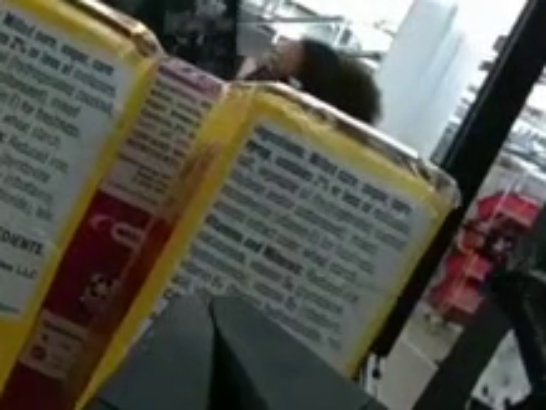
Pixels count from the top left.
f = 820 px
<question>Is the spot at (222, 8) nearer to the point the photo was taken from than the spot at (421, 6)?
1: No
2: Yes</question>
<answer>2</answer>
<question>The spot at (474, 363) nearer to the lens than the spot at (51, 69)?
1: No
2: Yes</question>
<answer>1</answer>
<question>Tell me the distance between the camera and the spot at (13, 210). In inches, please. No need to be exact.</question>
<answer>6 inches</answer>
